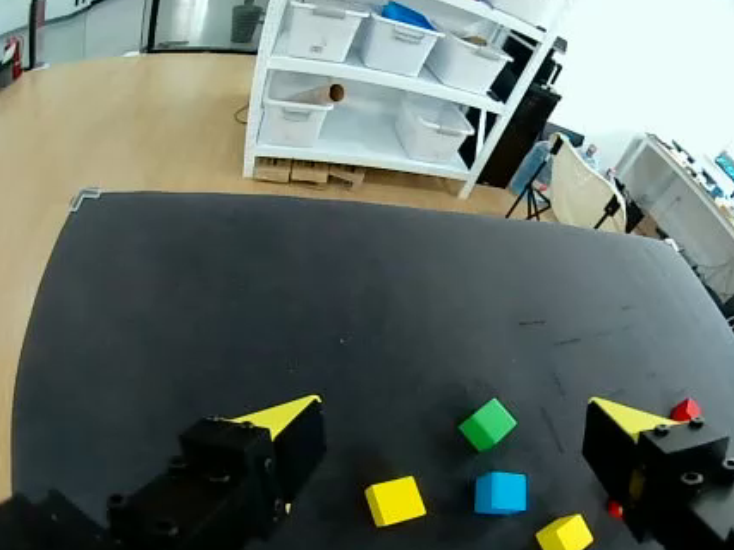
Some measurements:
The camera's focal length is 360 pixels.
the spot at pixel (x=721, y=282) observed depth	1.78 m
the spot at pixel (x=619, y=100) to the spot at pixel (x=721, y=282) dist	1.69 m
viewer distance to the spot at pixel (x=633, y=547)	0.20 m
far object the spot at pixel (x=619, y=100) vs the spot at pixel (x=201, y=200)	the spot at pixel (x=619, y=100)
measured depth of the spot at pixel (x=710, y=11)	1.29 m
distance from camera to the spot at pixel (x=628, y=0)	1.46 m
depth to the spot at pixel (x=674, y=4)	1.37 m
